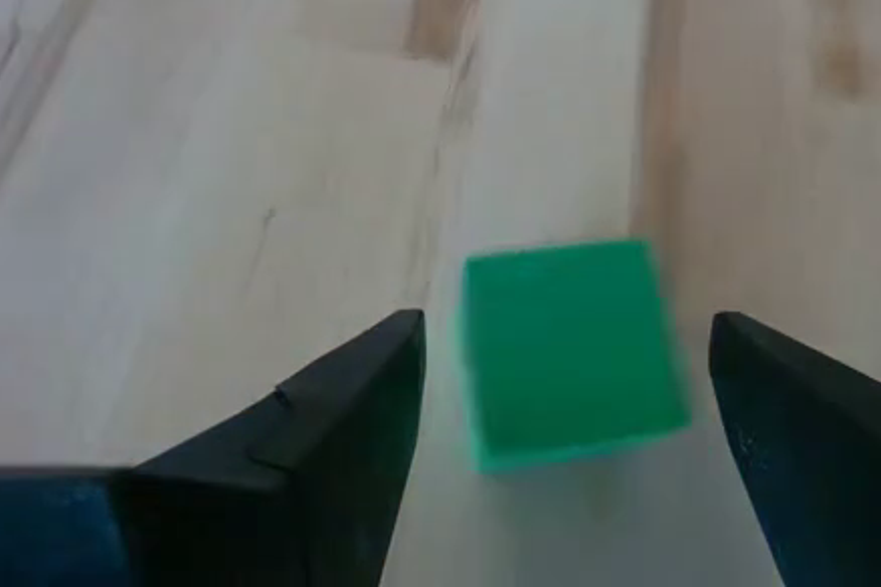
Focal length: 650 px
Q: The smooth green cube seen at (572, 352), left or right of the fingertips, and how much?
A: left: 2 millimetres
